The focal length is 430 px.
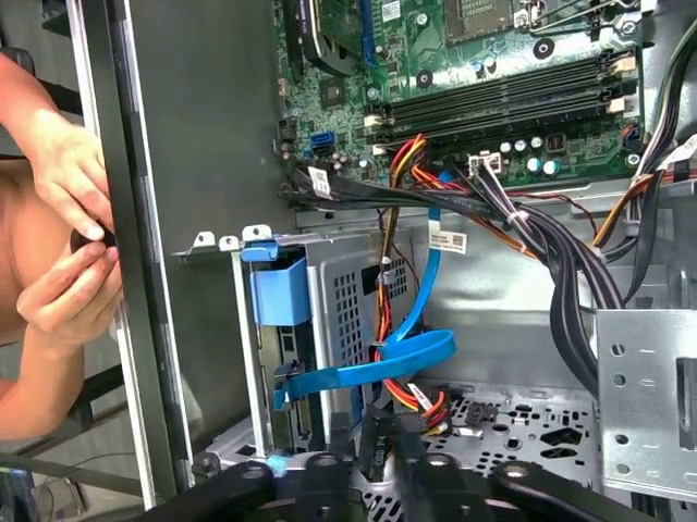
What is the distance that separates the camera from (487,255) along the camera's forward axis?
0.31 metres

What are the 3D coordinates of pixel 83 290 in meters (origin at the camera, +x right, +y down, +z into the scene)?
(-0.260, 0.025, 0.425)

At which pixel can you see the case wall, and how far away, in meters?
(132,218), 0.217 meters

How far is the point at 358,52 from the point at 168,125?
0.14 m

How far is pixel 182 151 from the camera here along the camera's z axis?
0.24 metres

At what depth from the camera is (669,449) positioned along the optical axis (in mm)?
132

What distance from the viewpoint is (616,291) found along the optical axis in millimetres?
190

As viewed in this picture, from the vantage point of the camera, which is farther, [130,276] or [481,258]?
[481,258]

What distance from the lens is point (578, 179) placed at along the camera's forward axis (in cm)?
25.9

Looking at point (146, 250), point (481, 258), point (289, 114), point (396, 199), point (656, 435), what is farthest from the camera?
point (289, 114)

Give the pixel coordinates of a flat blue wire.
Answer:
(383, 362)

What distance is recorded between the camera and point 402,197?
9.63 inches

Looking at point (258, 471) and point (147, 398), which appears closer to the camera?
point (258, 471)

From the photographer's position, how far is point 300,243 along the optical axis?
204 millimetres

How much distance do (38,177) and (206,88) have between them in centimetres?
28.4

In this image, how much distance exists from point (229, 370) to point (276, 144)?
0.17 m

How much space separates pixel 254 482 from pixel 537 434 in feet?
0.70

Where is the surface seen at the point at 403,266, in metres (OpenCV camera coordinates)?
(0.039, 0.001, 0.296)

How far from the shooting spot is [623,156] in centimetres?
24.7
